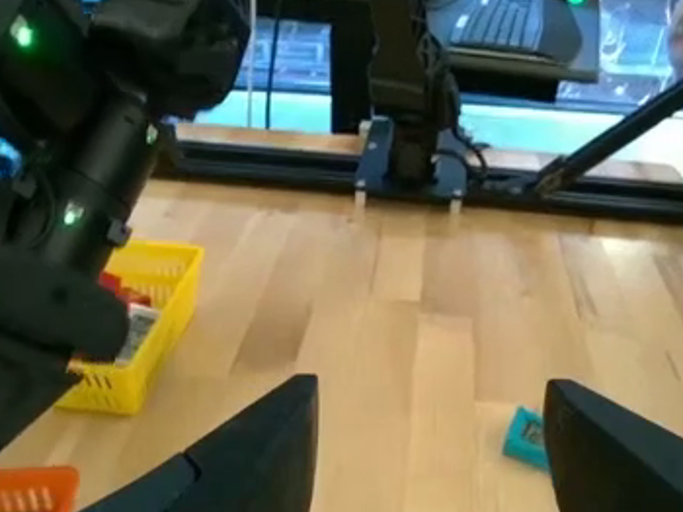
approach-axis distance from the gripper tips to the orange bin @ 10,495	18 cm
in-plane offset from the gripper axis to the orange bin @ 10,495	21 cm left, 16 cm down
